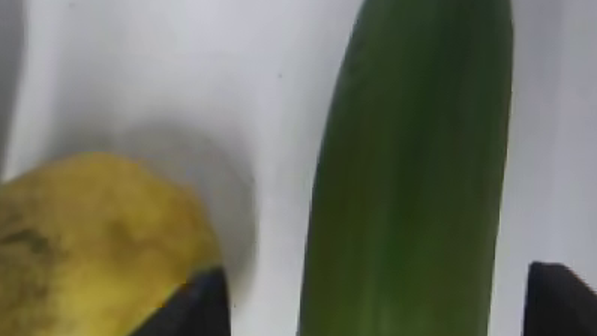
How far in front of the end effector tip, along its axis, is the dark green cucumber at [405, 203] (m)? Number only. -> 0.051
